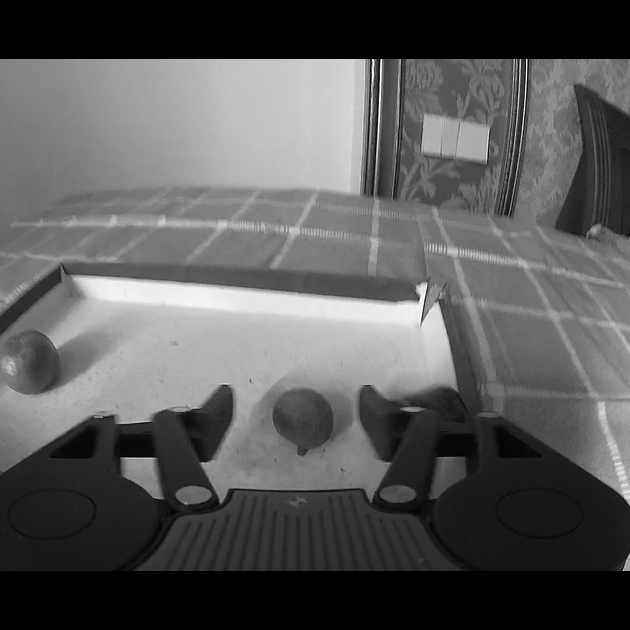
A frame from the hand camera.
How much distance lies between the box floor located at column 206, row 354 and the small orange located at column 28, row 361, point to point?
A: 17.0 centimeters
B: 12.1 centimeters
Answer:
B: 12.1 centimeters
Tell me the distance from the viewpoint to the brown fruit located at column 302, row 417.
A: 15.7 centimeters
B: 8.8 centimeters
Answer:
A: 15.7 centimeters
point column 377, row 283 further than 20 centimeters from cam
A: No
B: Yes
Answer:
B: Yes
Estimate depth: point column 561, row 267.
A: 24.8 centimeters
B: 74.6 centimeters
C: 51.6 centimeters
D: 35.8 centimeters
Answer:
D: 35.8 centimeters
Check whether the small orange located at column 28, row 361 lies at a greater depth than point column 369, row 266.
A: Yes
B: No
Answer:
B: No
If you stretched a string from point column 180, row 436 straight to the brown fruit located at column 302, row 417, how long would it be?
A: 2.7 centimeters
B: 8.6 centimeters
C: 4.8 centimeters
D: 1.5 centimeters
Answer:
B: 8.6 centimeters
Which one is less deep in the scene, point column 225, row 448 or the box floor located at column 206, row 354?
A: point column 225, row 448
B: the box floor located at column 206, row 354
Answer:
A: point column 225, row 448
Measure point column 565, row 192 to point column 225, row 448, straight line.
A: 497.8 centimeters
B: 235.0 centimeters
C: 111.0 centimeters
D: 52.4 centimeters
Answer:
C: 111.0 centimeters
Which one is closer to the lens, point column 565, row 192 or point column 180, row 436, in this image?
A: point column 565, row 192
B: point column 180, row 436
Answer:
B: point column 180, row 436
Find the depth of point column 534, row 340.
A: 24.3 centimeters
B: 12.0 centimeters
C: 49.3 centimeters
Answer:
A: 24.3 centimeters
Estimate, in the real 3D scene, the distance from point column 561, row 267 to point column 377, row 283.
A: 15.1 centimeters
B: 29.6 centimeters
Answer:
B: 29.6 centimeters
